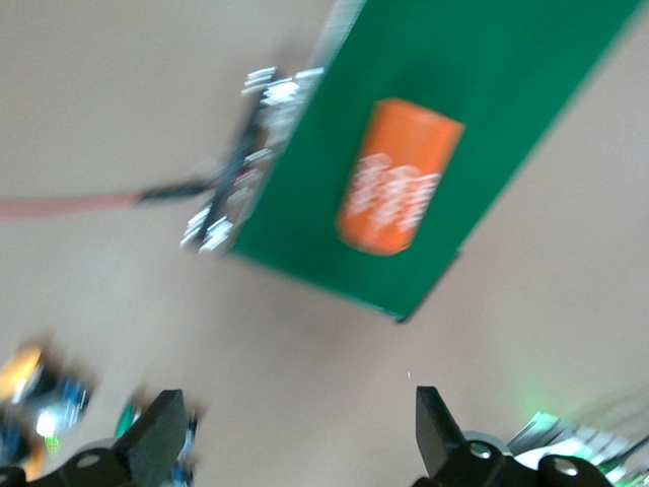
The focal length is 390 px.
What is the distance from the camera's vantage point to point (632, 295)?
0.426 m

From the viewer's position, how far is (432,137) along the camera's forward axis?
0.211 meters

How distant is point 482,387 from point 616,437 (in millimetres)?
254

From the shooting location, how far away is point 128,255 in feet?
1.111

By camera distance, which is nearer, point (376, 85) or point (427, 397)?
point (427, 397)

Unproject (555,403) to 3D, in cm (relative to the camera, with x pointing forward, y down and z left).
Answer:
(50.3, 20.1, -29.4)

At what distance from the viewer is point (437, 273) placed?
11.63 inches

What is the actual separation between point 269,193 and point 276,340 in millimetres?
198

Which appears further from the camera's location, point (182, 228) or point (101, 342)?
point (101, 342)

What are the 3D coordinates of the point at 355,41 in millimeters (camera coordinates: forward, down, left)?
(215, -114, -15)

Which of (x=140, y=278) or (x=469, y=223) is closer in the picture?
(x=469, y=223)

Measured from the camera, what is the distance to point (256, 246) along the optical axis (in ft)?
0.895

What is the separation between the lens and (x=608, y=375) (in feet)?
1.600

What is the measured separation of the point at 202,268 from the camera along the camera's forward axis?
0.353m

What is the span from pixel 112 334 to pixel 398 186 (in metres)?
0.316

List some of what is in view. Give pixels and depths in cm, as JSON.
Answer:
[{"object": "orange can", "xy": [398, 175], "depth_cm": 22.0}]

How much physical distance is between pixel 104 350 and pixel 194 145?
233mm

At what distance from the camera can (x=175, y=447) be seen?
142 mm
